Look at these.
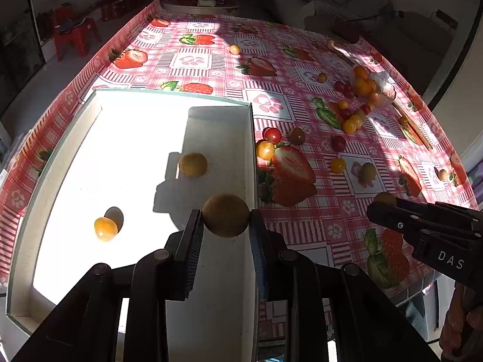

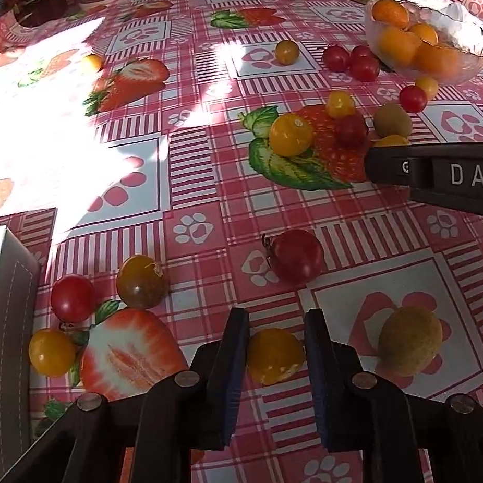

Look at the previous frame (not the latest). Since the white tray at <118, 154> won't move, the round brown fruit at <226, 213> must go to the left in the image to meet it.
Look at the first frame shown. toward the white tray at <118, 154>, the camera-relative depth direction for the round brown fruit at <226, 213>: farther
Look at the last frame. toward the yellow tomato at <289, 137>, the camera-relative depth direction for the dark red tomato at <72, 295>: farther
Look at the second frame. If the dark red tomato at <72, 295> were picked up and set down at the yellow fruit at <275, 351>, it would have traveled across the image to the right.
